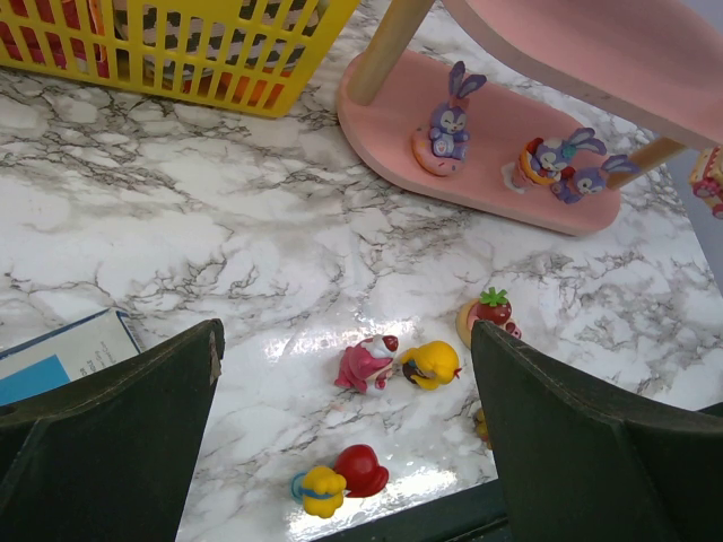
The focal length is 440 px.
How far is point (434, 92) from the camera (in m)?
0.496
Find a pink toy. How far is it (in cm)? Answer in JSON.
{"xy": [365, 364], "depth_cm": 33.3}
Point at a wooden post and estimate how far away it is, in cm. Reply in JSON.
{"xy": [388, 40], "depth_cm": 37.4}
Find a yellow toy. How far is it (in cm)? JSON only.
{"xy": [430, 366], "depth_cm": 36.0}
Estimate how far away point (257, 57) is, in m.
0.343
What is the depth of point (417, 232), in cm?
45.9
